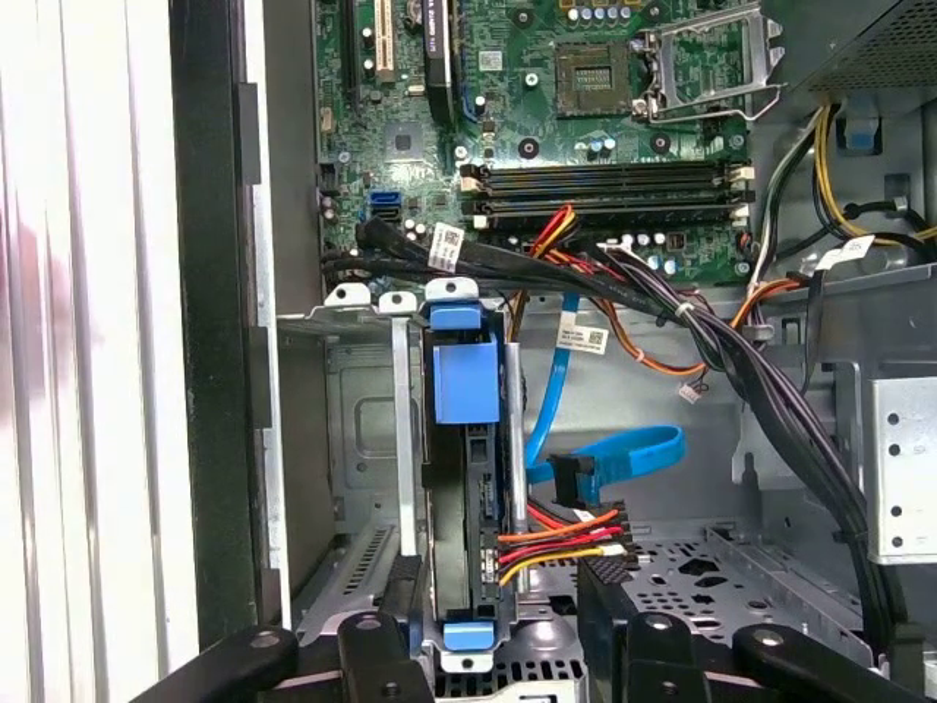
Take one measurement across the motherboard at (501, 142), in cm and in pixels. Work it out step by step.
Real span ≈ 24.3 cm
Edges: (318, 142), (747, 142)
Apparent span = 747 - 318 = 429 px
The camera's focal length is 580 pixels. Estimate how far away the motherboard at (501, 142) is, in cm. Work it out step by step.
Depth = focal length * real span / apparent span = 580 * 24.3 / 429 = 32.9 cm
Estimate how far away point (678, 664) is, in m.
0.09
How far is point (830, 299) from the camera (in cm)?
25.5
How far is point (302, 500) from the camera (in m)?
0.27
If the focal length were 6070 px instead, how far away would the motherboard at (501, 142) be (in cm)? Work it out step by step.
Depth = focal length * real span / apparent span = 6070 * 24.3 / 429 = 343.8 cm
